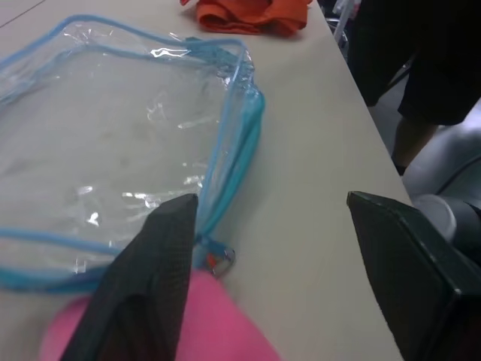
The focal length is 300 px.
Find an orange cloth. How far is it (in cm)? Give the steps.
Pixel: (281, 18)
Opposite edges: (197, 18), (307, 18)
Apparent size = 307 − 197 = 110 px
True size ≈ 14.6 cm
Depth = focal length × true size / apparent size = 300 × 14.6 / 110 = 39.8 cm
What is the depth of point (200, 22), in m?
0.389
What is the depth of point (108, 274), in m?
0.061
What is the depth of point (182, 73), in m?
0.272
